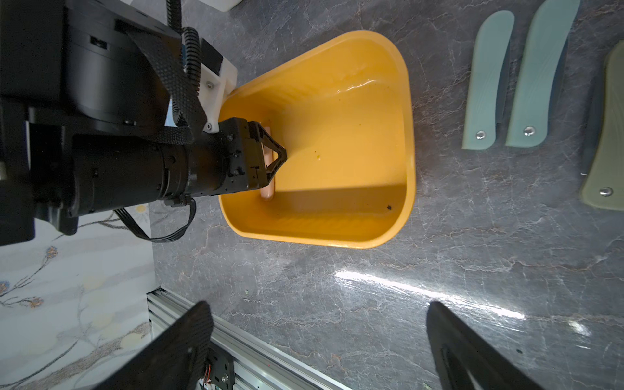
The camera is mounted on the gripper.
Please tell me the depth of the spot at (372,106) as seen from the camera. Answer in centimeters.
23.1 centimeters
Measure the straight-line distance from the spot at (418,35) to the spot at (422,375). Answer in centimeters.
31.4 centimeters
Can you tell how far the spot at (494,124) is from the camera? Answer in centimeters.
17.3 centimeters
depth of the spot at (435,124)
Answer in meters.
0.203 meters
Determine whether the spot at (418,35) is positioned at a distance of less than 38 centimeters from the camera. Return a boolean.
True
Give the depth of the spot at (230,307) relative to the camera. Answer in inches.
16.5 inches
